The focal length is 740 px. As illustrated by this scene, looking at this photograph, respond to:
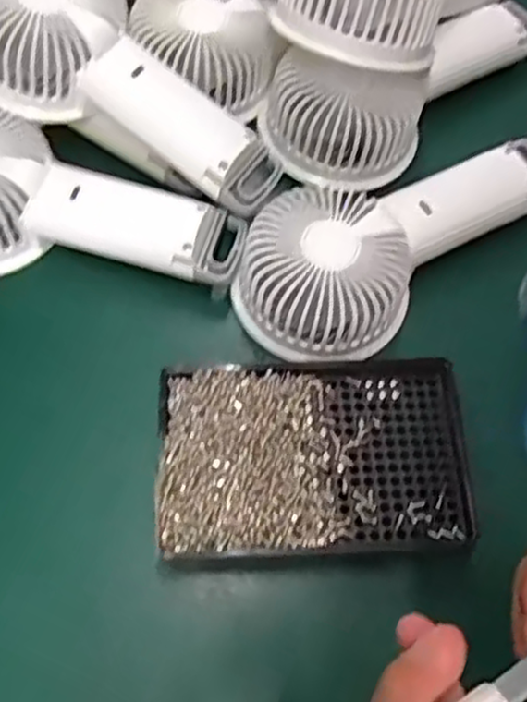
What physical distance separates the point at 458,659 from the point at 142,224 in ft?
0.83

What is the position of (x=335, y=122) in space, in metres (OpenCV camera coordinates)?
(0.038, -0.120, 0.396)

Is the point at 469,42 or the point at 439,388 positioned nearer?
the point at 439,388

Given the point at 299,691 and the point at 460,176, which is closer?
the point at 299,691

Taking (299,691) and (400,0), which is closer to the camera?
(299,691)

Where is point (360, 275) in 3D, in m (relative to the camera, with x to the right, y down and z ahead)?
(0.045, -0.035, 0.347)

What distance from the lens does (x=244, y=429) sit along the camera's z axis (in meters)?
0.33

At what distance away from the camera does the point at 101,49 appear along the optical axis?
0.36 meters

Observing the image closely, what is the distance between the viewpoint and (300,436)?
0.34m

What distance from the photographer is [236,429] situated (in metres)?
0.33

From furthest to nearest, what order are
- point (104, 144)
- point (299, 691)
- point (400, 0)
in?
point (104, 144) > point (400, 0) > point (299, 691)

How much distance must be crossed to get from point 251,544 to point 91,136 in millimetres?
235

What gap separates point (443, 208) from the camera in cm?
37.5

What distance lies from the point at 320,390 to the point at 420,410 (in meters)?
0.05

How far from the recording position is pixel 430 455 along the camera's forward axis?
13.31 inches

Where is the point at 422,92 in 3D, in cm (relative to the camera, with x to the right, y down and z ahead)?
(8.7, -14.0, 40.9)

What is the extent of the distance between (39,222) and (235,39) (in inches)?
5.76

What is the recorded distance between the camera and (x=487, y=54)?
444 mm

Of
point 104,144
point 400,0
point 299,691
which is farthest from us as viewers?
point 104,144

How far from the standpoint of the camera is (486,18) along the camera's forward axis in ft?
1.45

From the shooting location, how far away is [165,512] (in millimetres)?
312

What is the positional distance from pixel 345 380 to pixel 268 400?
41mm

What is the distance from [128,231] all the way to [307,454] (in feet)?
0.46
